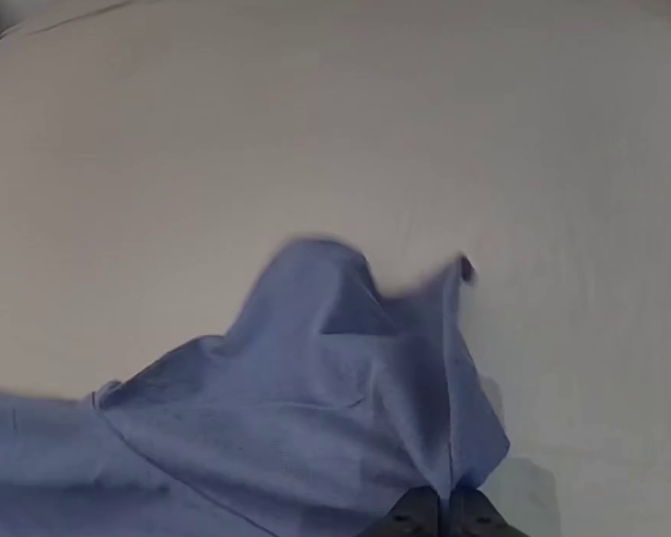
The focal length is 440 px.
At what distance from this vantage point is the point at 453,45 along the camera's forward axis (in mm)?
461

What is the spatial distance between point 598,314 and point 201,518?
0.861 ft

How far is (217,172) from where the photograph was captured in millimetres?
366

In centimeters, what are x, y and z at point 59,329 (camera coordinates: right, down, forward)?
(-21.3, 4.0, 29.7)

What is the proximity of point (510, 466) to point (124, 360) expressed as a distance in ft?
0.813

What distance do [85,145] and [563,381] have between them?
50.9 centimetres

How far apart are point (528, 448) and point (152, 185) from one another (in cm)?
35.6

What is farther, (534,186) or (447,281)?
(534,186)

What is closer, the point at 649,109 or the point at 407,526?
the point at 407,526

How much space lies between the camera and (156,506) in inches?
7.97

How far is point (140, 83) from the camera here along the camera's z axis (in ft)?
1.650

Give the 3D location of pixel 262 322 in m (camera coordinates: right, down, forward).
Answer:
(-0.042, 0.030, 0.251)

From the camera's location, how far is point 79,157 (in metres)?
0.428

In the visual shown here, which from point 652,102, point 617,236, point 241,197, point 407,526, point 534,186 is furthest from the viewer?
point 652,102

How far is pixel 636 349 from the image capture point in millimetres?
225

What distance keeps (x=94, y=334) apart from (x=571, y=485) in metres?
0.321

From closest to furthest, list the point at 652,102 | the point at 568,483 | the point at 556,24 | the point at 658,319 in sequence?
the point at 568,483, the point at 658,319, the point at 652,102, the point at 556,24

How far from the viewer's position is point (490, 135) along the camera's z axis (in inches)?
13.96

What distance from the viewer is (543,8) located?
1.748 ft

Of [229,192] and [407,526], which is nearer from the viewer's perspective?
[407,526]

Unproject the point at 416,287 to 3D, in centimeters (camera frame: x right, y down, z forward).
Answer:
(5.0, 1.2, 27.3)

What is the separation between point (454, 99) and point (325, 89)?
0.129 m

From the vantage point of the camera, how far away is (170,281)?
1.001 feet
